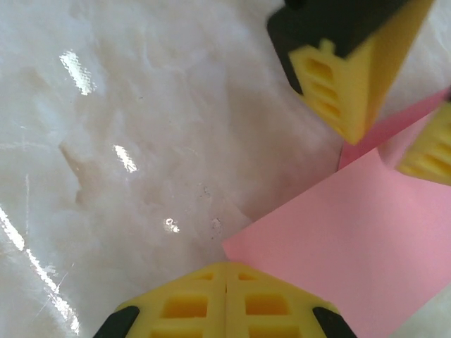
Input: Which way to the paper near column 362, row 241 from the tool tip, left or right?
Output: right
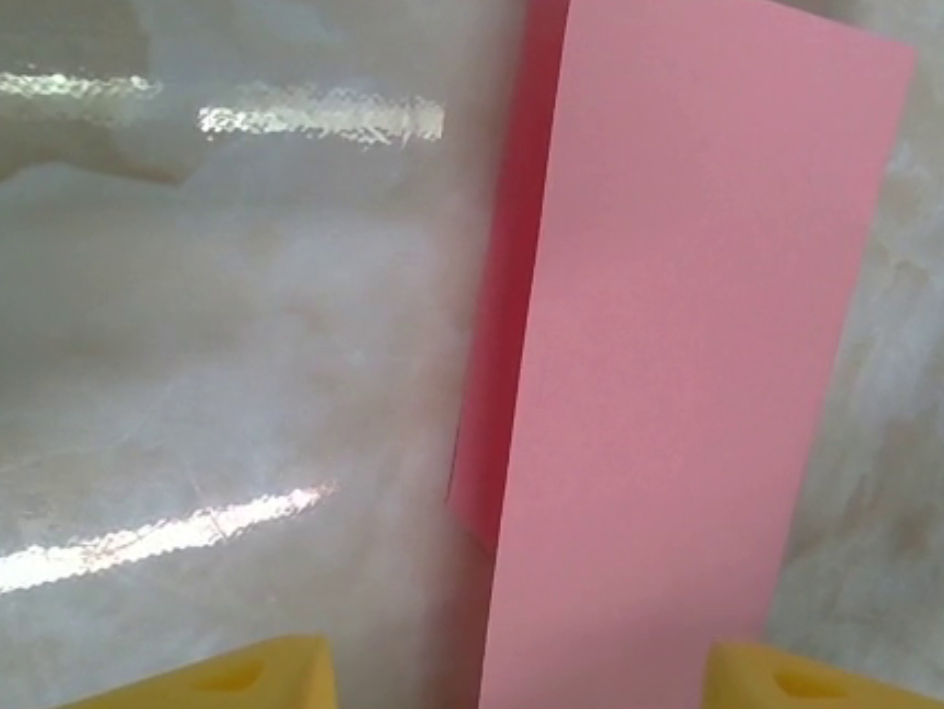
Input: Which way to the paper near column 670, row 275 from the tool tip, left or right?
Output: right
